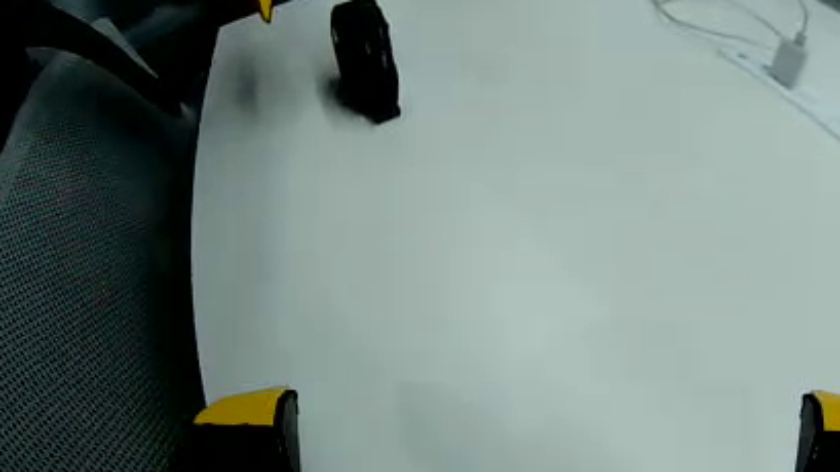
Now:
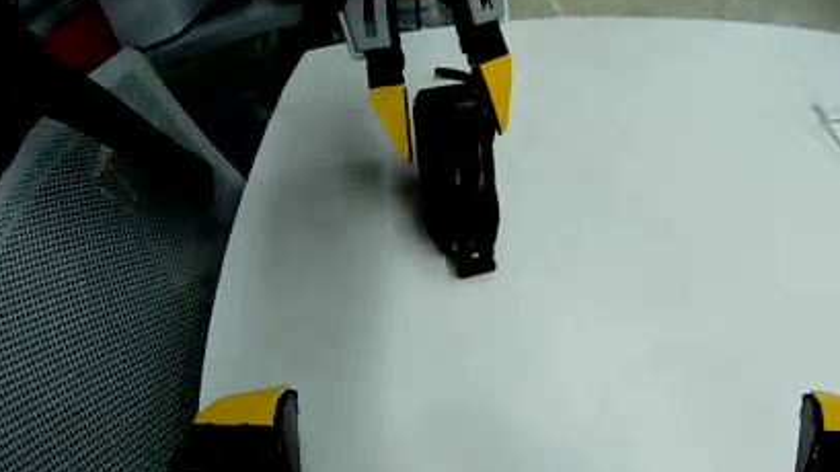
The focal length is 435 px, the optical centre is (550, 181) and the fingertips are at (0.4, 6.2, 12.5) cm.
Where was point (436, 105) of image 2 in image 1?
[350, 10]
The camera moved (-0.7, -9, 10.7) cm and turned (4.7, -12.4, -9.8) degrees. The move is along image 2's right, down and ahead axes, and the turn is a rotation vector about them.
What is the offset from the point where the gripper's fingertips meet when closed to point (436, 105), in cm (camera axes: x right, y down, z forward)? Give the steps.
Same point in image 1: (350, 10)
Lens distortion: too large to triangulate
Estimated depth ≈ 23.7 cm
Right of the camera ≈ -6.4 cm
Down from the camera ≈ -4.3 cm
Offset = (right, down, depth) - fingertips = (-6.4, -4.3, 23.7) - (0.4, 6.2, 12.5) = (-6.8, -10.5, 11.2) cm
If I closed now, would that point be between the fingertips? no
